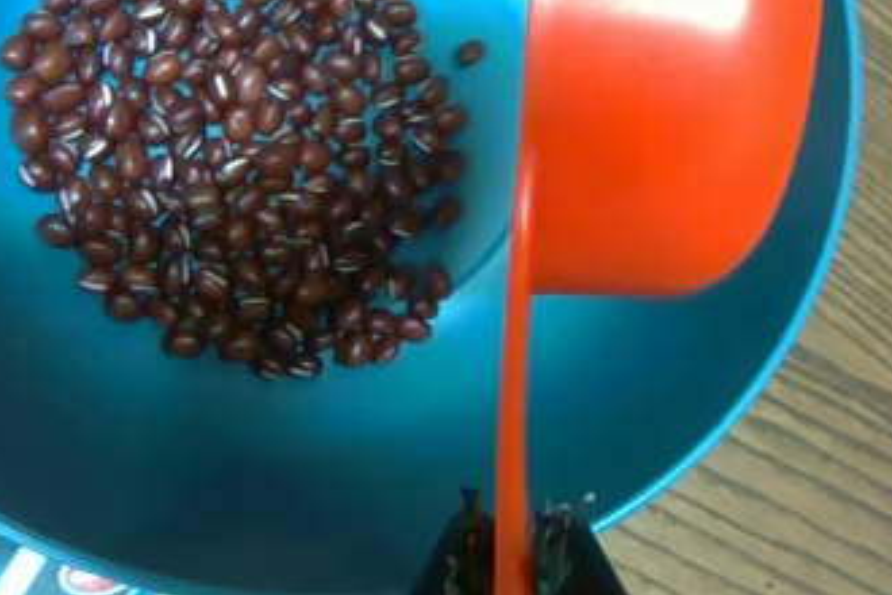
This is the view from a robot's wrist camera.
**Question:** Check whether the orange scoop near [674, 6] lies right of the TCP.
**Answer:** Yes

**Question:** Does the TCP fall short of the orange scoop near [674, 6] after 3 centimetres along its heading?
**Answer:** No

